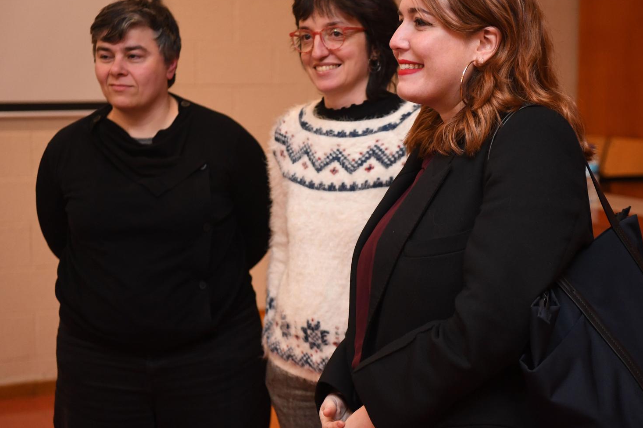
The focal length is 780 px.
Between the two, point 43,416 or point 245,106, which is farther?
point 245,106

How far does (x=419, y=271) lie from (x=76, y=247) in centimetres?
100

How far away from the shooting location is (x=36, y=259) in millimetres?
3708

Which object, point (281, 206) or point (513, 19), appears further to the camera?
point (281, 206)

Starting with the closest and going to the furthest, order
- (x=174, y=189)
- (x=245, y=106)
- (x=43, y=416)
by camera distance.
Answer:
(x=174, y=189)
(x=43, y=416)
(x=245, y=106)

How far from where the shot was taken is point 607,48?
5.29 meters

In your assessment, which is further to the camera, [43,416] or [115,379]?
[43,416]

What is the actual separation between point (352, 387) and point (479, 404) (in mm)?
248

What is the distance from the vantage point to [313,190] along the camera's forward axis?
167cm

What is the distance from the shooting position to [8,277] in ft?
12.0

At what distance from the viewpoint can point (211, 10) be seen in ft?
13.1

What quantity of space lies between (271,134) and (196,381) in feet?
2.01

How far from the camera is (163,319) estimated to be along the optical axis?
1.73 metres

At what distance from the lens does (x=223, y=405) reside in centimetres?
183

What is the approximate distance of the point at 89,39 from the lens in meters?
3.60

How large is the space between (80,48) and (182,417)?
236 centimetres

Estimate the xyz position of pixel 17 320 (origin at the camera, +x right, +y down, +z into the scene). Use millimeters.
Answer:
(-1421, 499, 3711)

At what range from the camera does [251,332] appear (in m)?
1.90

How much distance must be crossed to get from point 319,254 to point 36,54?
8.08 ft

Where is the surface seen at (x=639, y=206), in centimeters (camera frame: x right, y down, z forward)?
(148, -3, 361)

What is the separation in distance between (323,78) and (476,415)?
860 mm

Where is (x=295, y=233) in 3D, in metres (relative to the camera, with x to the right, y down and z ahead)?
(-0.06, 0.04, 1.70)

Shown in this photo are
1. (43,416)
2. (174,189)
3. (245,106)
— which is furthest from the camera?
(245,106)
